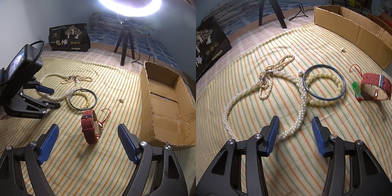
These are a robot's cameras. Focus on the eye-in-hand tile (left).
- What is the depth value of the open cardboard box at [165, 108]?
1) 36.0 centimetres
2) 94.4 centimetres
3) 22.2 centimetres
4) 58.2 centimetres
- 3
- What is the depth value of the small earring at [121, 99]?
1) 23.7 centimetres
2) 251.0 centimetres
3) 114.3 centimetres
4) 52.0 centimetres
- 1
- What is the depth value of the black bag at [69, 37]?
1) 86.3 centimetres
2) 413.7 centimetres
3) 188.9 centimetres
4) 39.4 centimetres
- 4
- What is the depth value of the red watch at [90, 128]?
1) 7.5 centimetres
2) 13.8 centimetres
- 2
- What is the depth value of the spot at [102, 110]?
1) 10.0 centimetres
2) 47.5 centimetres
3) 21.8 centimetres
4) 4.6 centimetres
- 3
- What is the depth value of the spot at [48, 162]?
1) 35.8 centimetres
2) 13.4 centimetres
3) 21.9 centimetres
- 2
